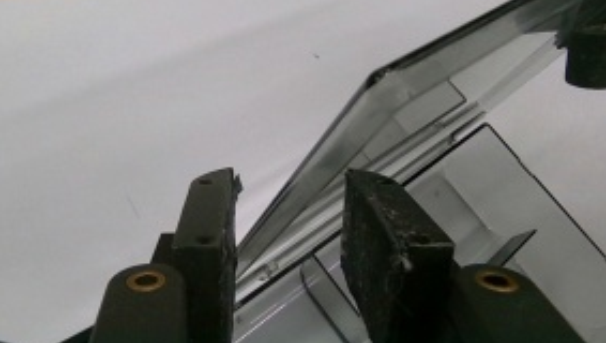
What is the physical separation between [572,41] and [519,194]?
93 mm

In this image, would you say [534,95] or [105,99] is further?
[534,95]

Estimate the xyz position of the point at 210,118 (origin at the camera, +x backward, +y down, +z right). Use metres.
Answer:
(-0.247, -0.028, -0.050)

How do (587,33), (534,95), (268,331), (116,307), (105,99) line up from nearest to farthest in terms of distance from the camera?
(116,307), (587,33), (268,331), (105,99), (534,95)

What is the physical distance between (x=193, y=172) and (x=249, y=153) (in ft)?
0.108

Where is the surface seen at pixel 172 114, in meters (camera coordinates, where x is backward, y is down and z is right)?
(-0.239, -0.030, -0.069)

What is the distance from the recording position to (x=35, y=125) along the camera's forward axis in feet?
0.683

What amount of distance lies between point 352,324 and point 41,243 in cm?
14.5

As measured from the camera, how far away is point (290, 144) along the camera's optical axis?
0.258m

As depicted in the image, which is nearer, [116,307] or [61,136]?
[116,307]

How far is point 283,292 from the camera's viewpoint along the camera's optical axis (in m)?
0.213

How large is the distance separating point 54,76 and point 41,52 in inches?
0.63

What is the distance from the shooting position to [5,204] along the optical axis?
0.186 metres

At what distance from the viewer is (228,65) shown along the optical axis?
10.57 inches

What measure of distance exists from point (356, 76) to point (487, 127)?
0.087 m

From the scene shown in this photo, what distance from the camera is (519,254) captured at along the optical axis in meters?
0.273

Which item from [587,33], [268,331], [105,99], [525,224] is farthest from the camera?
[525,224]

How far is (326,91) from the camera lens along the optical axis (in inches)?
11.29

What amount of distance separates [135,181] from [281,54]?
12.4 centimetres

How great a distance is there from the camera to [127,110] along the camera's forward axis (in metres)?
0.231

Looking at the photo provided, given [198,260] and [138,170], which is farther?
[138,170]

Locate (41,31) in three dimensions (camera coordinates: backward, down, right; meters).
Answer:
(-0.234, -0.075, -0.138)

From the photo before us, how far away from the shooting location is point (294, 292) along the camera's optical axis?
21.5 cm
